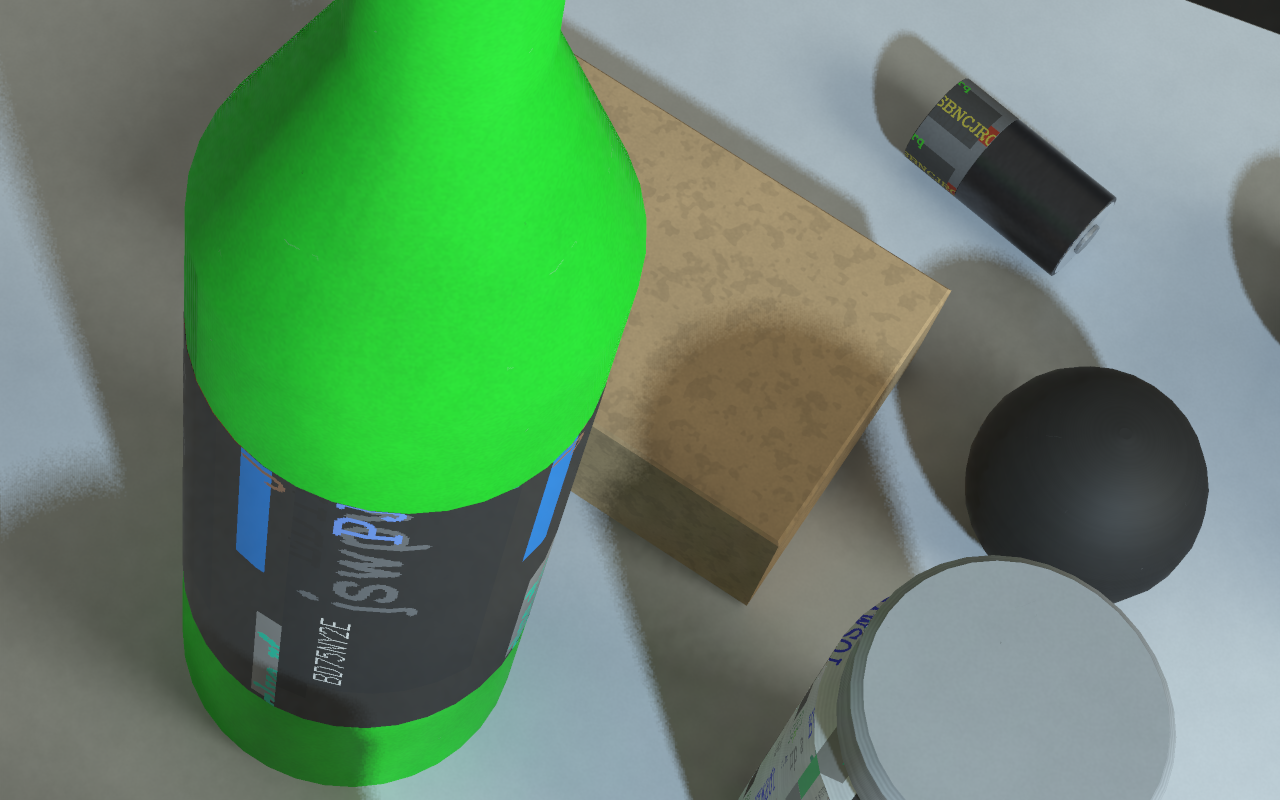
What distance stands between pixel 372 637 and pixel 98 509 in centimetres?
12.7

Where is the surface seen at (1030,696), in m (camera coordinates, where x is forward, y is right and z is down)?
(0.466, 0.073, 0.056)

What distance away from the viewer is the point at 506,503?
0.433 metres

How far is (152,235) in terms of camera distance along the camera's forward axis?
0.610 metres

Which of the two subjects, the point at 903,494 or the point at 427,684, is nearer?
the point at 427,684

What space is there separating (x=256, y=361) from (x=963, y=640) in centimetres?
15.2

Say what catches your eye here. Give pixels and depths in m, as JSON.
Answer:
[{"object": "ball", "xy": [1089, 479], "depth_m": 0.560}]

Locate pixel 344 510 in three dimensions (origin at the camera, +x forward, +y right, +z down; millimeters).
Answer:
(424, -50, 19)

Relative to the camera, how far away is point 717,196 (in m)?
0.598

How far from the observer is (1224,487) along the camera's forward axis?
62.8cm

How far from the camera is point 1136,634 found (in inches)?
18.74

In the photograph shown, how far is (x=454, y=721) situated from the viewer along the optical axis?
1.768ft

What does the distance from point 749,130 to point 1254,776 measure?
0.683 ft

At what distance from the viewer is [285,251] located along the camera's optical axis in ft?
1.245

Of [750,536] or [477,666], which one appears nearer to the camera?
[477,666]

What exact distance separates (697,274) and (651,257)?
0.012 metres

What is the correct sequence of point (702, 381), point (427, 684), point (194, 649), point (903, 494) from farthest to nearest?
1. point (903, 494)
2. point (702, 381)
3. point (194, 649)
4. point (427, 684)

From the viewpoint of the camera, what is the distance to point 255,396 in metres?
0.404
